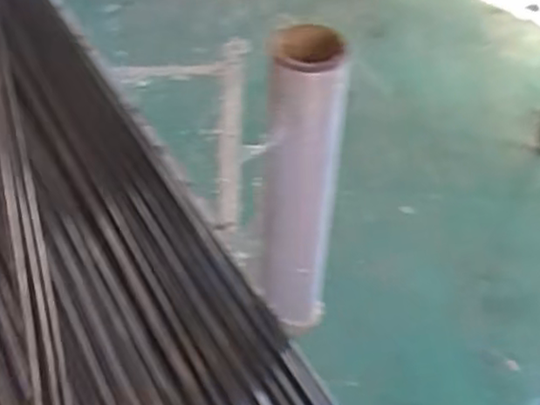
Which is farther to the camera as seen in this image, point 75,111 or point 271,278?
point 75,111

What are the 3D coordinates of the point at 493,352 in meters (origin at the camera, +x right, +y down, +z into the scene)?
(0.537, 0.360, 1.681)

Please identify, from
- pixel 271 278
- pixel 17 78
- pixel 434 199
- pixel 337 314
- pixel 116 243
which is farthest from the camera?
pixel 434 199

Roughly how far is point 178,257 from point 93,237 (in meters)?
0.176

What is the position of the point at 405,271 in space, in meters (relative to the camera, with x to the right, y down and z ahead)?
(0.356, 0.180, 1.839)

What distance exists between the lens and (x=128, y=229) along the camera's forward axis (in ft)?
4.074

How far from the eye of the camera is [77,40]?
161.2cm

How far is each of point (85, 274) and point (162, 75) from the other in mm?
1445

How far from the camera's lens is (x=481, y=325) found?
172.1 centimetres

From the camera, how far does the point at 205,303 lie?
1.146 metres

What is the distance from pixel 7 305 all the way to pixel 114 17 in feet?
6.048

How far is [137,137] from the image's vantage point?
1414mm

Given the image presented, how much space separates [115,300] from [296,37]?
1.892 feet

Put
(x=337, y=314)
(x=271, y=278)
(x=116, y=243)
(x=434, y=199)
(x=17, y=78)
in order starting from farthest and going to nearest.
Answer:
(x=434, y=199), (x=337, y=314), (x=17, y=78), (x=116, y=243), (x=271, y=278)

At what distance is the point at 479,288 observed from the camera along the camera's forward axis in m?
1.805

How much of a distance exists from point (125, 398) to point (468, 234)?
3.827 feet

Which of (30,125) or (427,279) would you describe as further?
(427,279)

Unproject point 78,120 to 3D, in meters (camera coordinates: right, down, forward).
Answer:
(-0.394, -0.169, 1.428)

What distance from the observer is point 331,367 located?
1613mm

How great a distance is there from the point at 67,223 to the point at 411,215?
3.269 ft

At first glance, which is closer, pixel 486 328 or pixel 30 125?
pixel 30 125

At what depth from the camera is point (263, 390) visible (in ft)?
3.311

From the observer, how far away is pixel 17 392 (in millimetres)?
999
